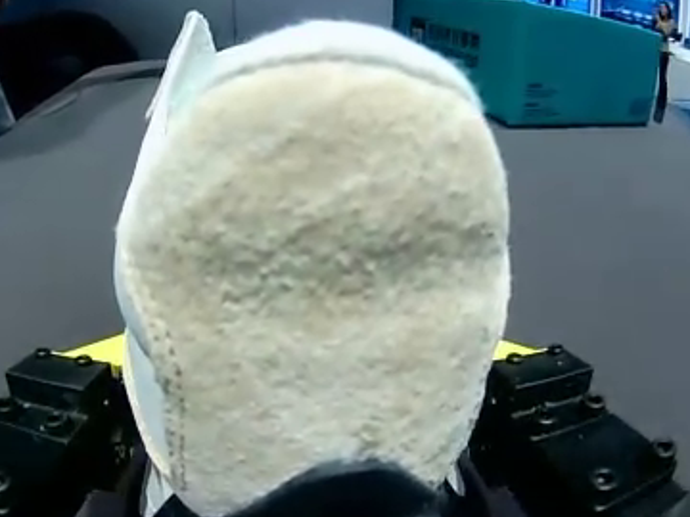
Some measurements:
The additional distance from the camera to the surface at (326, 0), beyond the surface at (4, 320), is 1997 millimeters.
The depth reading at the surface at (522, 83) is 376 millimeters.
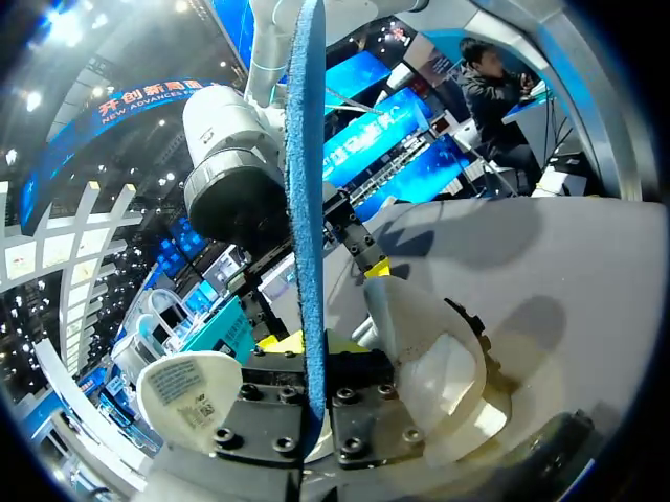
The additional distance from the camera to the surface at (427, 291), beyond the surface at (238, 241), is 83 millimeters.
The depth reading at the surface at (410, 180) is 2201 millimeters.
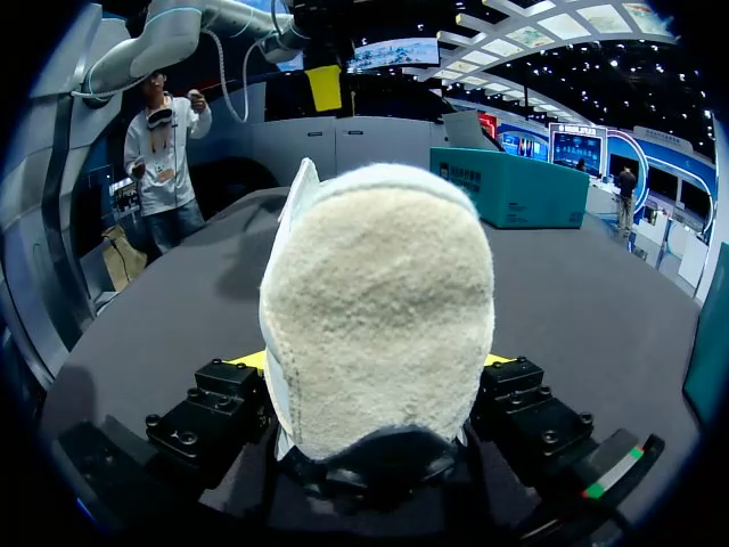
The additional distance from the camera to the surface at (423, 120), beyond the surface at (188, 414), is 2285 millimeters.
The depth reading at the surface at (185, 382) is 117 millimeters.
